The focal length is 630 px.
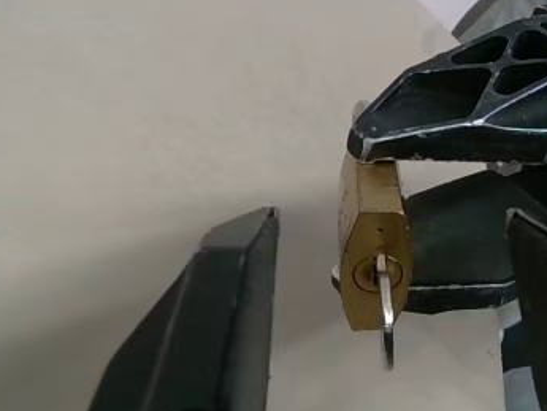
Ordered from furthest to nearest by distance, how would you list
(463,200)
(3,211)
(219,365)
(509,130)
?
(3,211) → (463,200) → (509,130) → (219,365)

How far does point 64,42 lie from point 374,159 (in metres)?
0.164

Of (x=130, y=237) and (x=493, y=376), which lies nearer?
(x=130, y=237)

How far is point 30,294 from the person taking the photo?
0.162 meters

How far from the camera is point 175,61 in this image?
26.2 centimetres

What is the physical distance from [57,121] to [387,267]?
14.2cm

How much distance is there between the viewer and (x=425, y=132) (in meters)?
0.090

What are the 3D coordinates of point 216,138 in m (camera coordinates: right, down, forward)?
(-0.022, -0.026, 0.251)

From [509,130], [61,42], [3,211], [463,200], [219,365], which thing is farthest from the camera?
[61,42]

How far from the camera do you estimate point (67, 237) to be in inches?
7.03

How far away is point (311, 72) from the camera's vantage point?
1.139ft

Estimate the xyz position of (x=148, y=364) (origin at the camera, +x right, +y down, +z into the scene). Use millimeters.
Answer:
(-13, 17, 70)

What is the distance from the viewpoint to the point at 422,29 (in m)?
0.638

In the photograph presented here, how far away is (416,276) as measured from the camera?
10.6cm

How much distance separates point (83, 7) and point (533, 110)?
0.196 metres

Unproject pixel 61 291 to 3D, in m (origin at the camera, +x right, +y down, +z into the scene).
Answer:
(-0.054, 0.022, 0.168)

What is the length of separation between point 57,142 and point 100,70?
0.043 m

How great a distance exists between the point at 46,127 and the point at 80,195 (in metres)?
0.025

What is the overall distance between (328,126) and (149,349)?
10.30 inches

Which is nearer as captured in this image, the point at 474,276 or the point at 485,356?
the point at 474,276

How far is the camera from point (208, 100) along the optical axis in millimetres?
264

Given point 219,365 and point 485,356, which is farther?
point 485,356

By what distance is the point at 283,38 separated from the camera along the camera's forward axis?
346 millimetres
